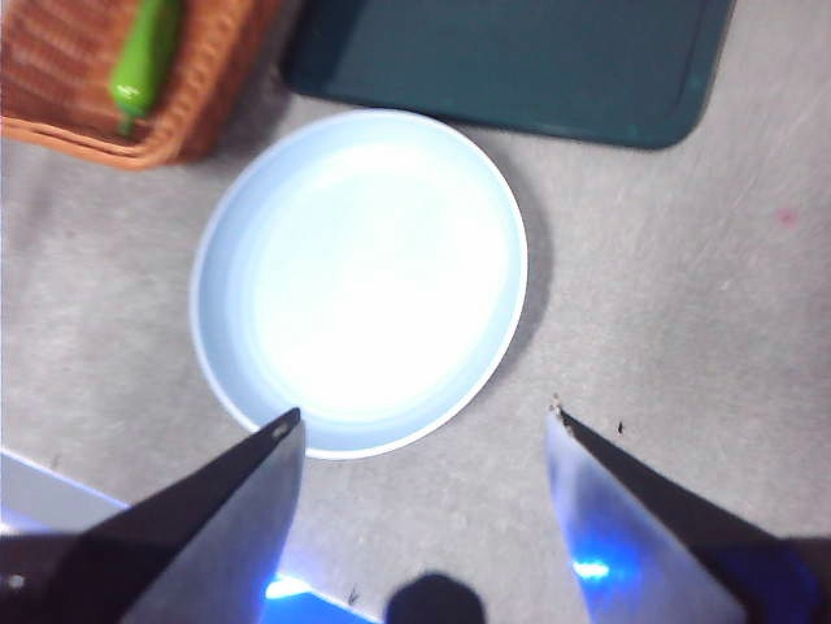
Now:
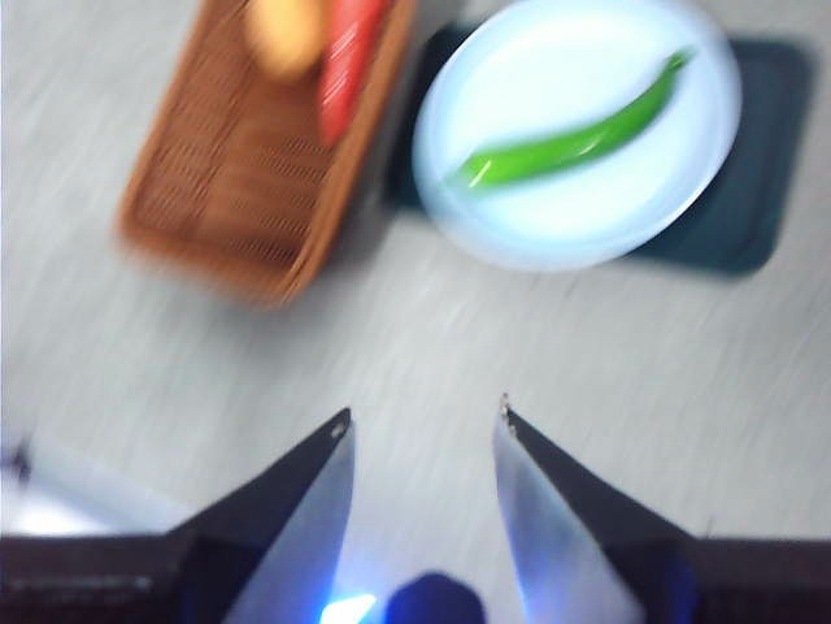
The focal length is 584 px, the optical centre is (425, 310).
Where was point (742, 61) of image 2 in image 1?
out of view
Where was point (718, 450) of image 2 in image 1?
[634, 330]
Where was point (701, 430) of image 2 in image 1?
[617, 310]
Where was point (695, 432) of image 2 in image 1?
[610, 312]
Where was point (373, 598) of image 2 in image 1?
hidden
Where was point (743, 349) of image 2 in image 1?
[665, 221]
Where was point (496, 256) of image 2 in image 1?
[405, 132]
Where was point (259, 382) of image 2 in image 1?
[130, 277]
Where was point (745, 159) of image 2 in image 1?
[675, 21]
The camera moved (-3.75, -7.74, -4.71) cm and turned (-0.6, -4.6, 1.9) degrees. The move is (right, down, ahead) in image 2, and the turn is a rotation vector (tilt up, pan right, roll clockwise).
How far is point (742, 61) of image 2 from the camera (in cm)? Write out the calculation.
In image 1: out of view, so can't triangulate
Estimated depth ≈ 37.7 cm
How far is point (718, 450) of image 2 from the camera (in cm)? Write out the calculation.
In image 1: (634, 330)
Lens distortion: small
Corrected for the turn = (634, 330) rotated by (0.6, 4.6, -1.9) degrees = (689, 316)
Disparity in y = 316 − 450 = -134 px
Pixels from centre = 316 − 310 = 6 px
Depth = (focal length × move down − pixels from centre × move ahead) ÷ disparity = (584 × (-7.74) − 6 × (-4.71)) ÷ (-134) = (-4520.16 − (-28.26)) ÷ (-134) = -4491.9 ÷ (-134) = 33.5 cm
